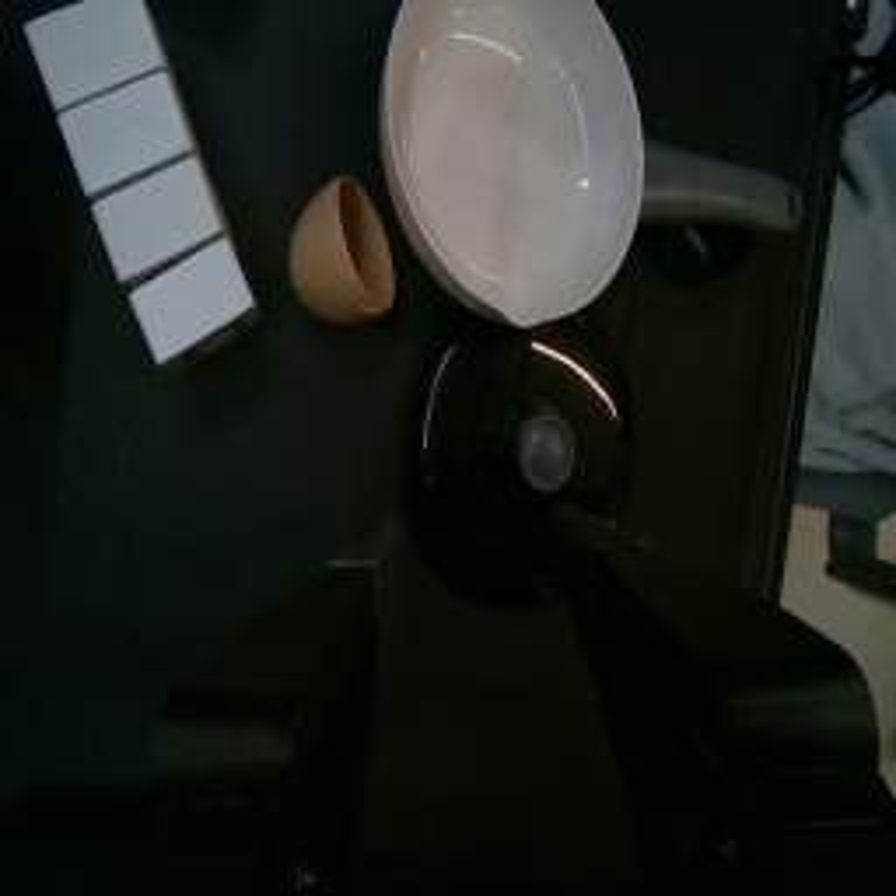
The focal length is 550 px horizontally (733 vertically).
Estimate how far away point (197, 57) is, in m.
0.207
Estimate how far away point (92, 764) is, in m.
0.219
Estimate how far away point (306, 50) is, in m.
0.217
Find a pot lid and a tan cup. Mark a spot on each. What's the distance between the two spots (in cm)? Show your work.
Pot lid: pixel (530, 453), depth ≈ 22.4 cm
Tan cup: pixel (334, 250), depth ≈ 18.6 cm
Difference in the image plane ≈ 8.9 cm
Depth difference = 22.4 − 18.6 = 3.8 cm
Total distance = √(difference in the image plane² + depth difference²) = √(8.9² + 3.8²) = 9.7 cm
